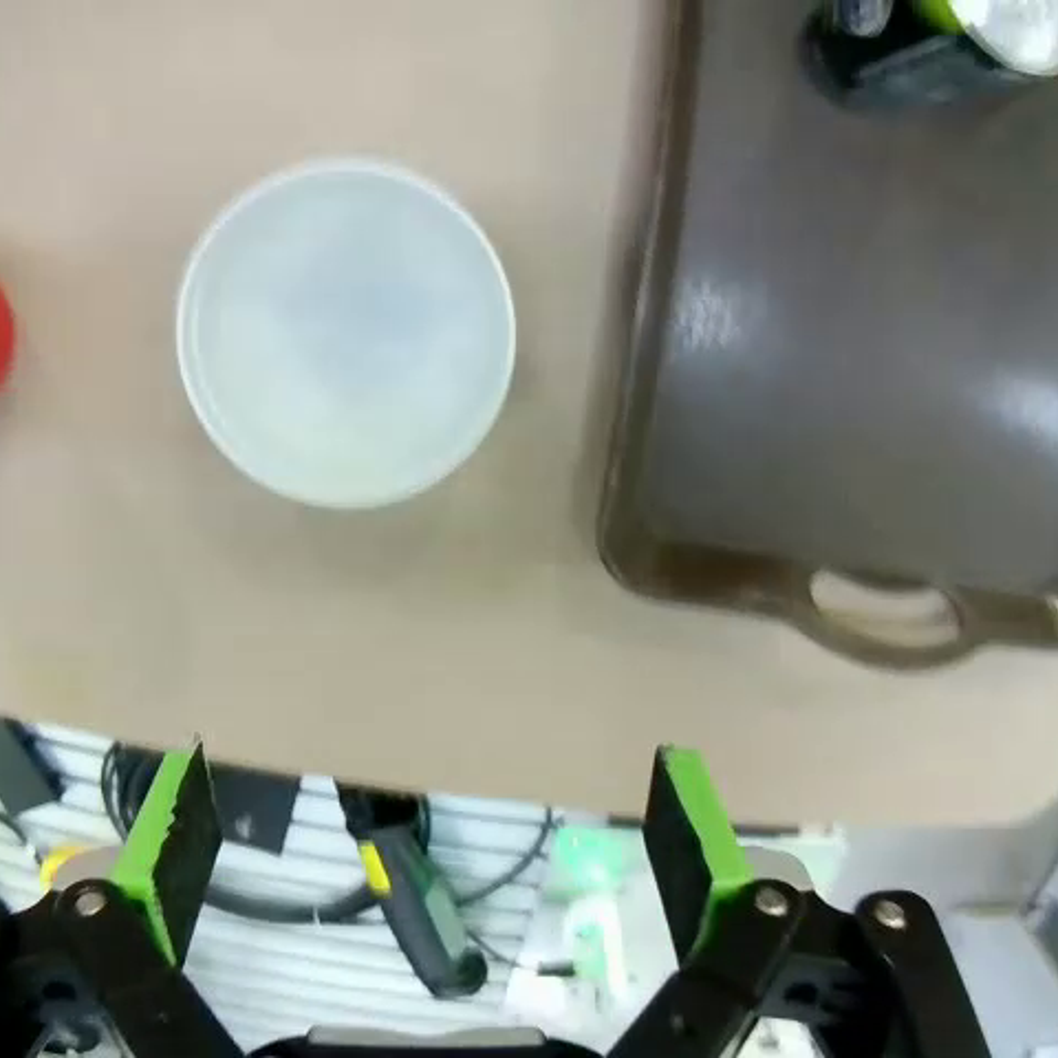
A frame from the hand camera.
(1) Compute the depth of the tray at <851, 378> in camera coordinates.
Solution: 289 millimeters
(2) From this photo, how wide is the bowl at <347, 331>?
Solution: 114 millimeters
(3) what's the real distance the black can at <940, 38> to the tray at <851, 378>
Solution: 152 millimeters
